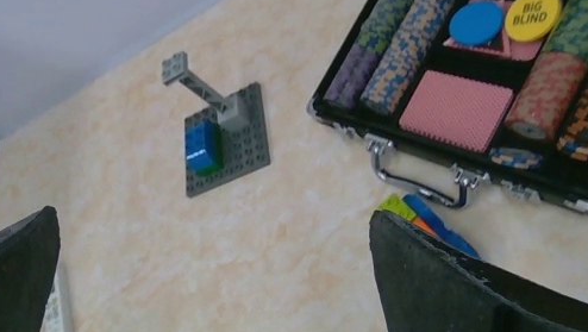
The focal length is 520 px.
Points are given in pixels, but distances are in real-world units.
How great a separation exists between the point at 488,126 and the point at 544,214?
0.088 m

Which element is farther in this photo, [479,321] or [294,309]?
[294,309]

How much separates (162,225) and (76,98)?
1.352ft

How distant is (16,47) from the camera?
86.8 cm

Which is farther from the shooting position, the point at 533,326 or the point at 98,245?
the point at 98,245

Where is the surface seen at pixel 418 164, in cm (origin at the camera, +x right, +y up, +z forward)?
(12.0, 0.2, 53.1)

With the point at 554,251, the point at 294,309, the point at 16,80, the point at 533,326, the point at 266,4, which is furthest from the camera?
the point at 16,80

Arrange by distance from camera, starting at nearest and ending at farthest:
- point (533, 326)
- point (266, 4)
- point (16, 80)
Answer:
point (533, 326) < point (266, 4) < point (16, 80)

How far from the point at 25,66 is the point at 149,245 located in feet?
1.586

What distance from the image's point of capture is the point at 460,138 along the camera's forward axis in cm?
49.7

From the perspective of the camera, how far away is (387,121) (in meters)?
0.546

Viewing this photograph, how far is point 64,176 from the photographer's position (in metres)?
0.859

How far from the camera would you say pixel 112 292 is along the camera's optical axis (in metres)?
0.685

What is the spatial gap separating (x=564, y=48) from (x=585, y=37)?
1.7 centimetres

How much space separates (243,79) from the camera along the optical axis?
0.719m

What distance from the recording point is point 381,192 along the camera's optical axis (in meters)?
0.544

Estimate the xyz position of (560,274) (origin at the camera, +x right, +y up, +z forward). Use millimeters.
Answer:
(207, -85, 438)

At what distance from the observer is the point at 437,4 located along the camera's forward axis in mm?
549

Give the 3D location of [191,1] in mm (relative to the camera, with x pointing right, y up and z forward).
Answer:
(-174, 276, 841)

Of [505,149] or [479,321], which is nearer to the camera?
[479,321]

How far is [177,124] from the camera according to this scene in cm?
75.4

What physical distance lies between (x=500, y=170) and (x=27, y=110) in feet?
3.039

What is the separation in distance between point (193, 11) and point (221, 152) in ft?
1.031
